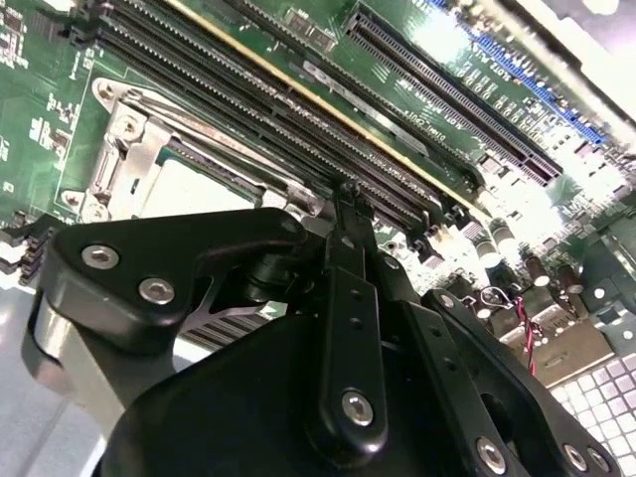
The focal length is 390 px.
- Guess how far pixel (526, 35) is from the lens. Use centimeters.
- 5.8 cm
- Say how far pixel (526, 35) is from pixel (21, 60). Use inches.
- 6.2 in
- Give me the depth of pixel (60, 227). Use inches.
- 6.9 in
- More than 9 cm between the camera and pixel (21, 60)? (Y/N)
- Y
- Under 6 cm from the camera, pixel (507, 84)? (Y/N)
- N
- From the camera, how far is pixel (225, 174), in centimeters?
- 15.4 cm
